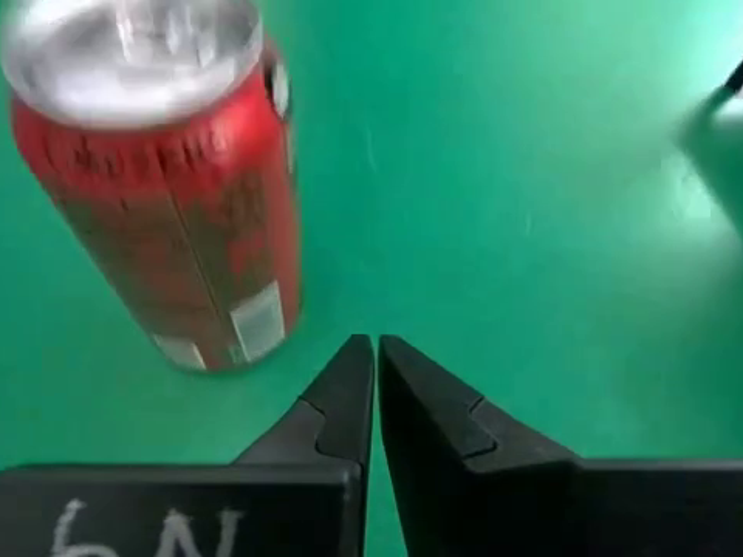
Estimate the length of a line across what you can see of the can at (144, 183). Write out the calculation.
True size ≈ 5.5 cm
Edge pixels: (45, 190), (292, 173)
Apparent size = sqrt((292 - 45)^2 + (190 - 173)^2) = 248 px
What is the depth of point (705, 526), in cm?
3.6
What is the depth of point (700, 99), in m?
0.29
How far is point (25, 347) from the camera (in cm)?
19.9
